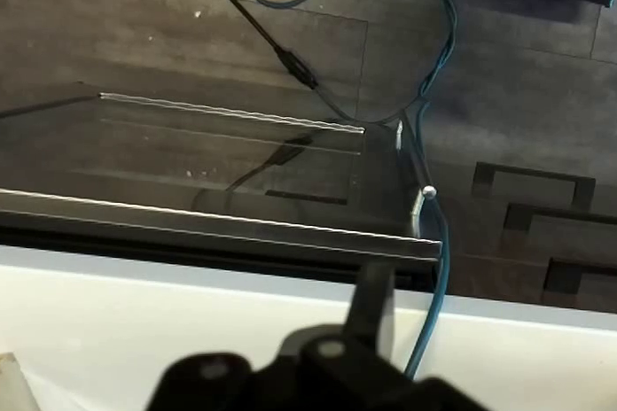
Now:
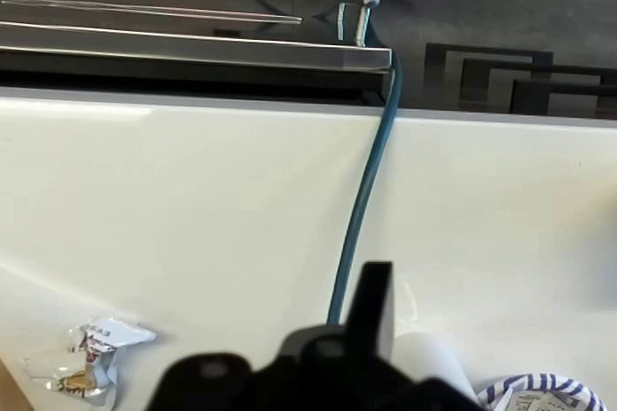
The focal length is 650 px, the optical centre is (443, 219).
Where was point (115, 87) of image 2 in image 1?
[203, 258]
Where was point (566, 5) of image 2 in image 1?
[613, 125]
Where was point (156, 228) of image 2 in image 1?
hidden
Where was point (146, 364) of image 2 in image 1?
out of view
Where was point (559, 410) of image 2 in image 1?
out of view
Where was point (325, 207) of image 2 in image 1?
hidden
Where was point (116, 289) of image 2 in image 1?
out of view
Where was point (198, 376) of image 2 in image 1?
on the gripper
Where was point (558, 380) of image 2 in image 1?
out of view
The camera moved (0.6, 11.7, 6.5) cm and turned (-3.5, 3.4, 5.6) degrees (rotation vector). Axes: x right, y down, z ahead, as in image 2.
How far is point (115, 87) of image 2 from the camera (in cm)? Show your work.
Match in image 1: (203, 258)
Lens distortion: small
Without the rotation = (203, 258) rotated by (3.5, -3.4, -5.6) degrees = (162, 244)
Parallax in y = 244 - 87 = 157 px
Pixels from centre = 244 - 219 = 25 px
Depth = (focal length × move down - pixels from centre × move ahead) / parallax = (650 × 11.7 - 25 × 6.5) / 157 = (7605 - 162.5) / 157 = 7442.5 / 157 = 47.4 cm
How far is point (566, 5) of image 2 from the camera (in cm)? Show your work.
Match in image 1: (613, 125)
Lens distortion: small
Without the rotation = (613, 125) rotated by (3.5, -3.4, -5.6) degrees = (562, 71)
Parallax in y = 71 - 5 = 66 px
Pixels from centre = 71 - 219 = -148 px
Depth = (focal length × move down - pixels from centre × move ahead) / parallax = (650 × 11.7 - (-148) × 6.5) / 66 = (7605 - (-962)) / 66 = 8567 / 66 = 129.8 cm
